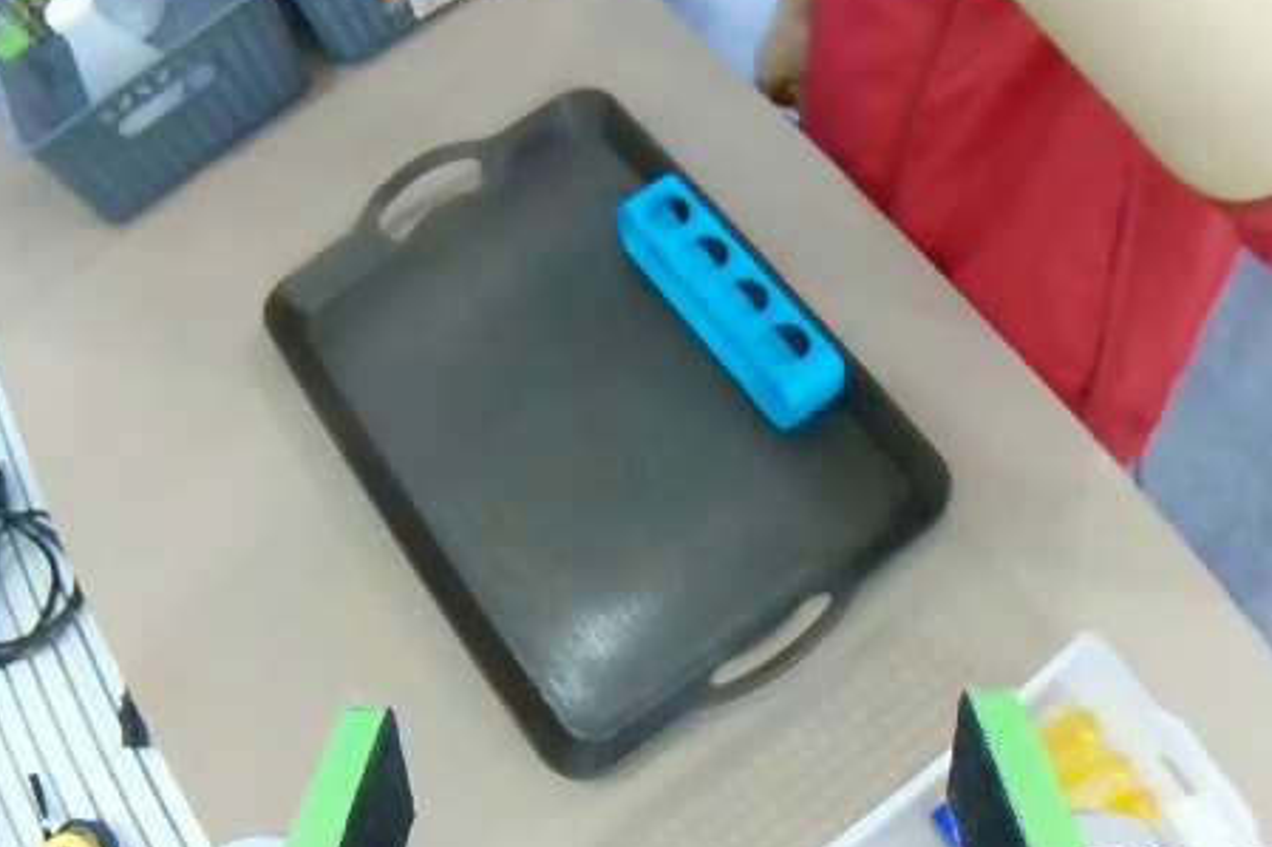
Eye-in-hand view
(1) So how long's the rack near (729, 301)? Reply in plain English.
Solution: 17.7 cm end to end.
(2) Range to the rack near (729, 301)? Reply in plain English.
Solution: Estimated at 59.7 cm.
